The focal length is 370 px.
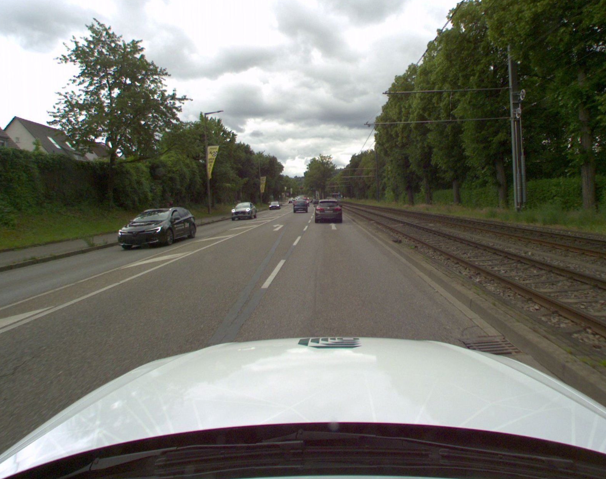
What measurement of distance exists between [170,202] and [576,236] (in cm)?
2903

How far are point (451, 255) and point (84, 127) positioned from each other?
20.7 m

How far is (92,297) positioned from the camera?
6502 millimetres

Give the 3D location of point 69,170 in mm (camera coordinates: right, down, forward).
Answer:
(-14106, -4195, 23230)

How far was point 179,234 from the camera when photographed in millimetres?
15604

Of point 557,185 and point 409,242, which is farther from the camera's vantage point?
point 557,185

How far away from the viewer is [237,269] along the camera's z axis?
842cm

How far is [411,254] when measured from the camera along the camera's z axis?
8.89m

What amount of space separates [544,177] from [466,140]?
228 inches

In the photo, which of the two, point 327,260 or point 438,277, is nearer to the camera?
point 438,277

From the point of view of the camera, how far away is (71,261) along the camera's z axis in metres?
11.9

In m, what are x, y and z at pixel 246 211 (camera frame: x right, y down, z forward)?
(-4.89, -2.50, 33.32)

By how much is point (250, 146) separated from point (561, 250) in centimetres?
6904

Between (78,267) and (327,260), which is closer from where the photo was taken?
(327,260)

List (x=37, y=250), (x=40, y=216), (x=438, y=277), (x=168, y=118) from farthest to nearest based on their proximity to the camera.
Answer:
(x=168, y=118) → (x=40, y=216) → (x=37, y=250) → (x=438, y=277)

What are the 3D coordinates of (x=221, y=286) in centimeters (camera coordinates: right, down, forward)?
(-143, 80, 687)

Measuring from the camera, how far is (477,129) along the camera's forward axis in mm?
23581

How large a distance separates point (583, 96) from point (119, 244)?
852 inches

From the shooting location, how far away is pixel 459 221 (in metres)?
22.4

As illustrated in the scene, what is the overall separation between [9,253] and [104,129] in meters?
13.7

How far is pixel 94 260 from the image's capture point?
11.6 meters

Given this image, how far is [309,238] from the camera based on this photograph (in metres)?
14.4

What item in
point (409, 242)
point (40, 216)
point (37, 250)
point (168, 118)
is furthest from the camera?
point (168, 118)
